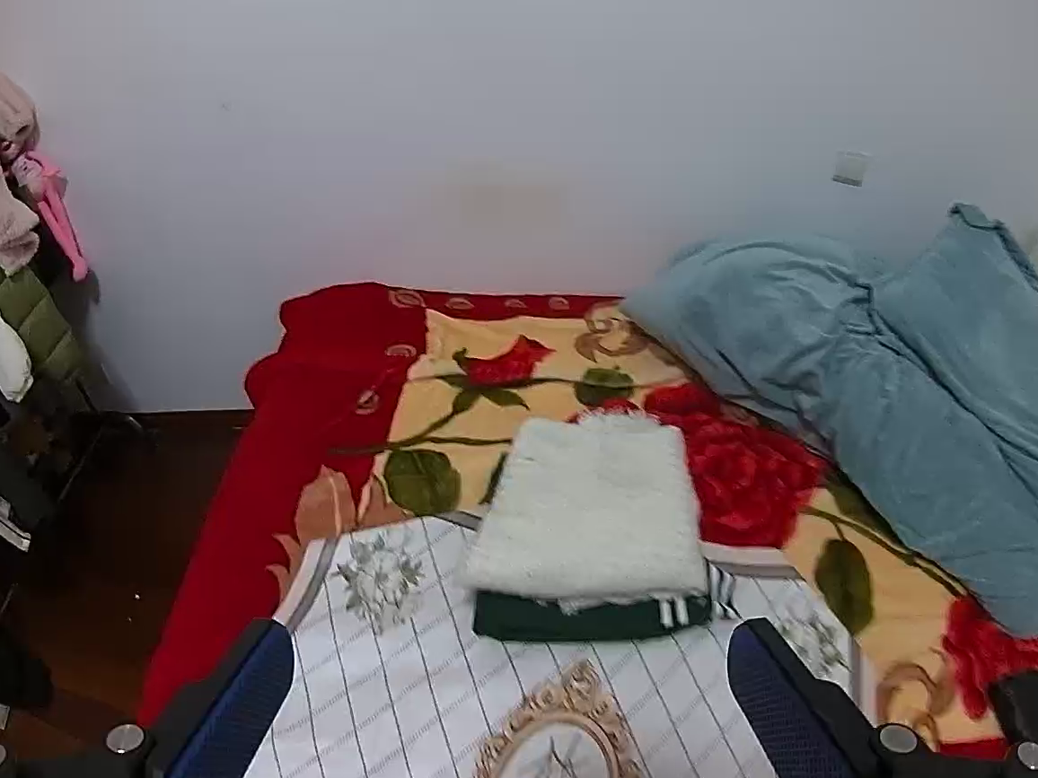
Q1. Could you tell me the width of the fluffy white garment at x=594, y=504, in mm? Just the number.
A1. 262

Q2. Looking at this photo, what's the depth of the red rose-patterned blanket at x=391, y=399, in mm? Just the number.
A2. 1010

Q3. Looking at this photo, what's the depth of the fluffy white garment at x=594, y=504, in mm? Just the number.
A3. 655

